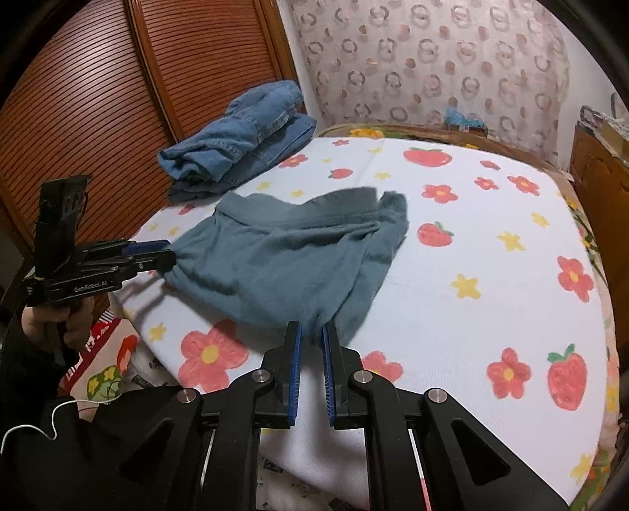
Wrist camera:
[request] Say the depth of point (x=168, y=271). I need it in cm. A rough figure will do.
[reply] approx. 22 centimeters
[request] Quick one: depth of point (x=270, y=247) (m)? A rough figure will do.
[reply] approx. 0.20 meters
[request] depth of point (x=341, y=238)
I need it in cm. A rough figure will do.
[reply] approx. 19 centimeters
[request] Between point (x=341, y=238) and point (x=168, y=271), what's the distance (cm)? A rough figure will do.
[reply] approx. 17 centimeters
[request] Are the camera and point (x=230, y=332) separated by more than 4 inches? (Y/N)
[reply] Y
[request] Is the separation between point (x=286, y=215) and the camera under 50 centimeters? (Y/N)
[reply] Y
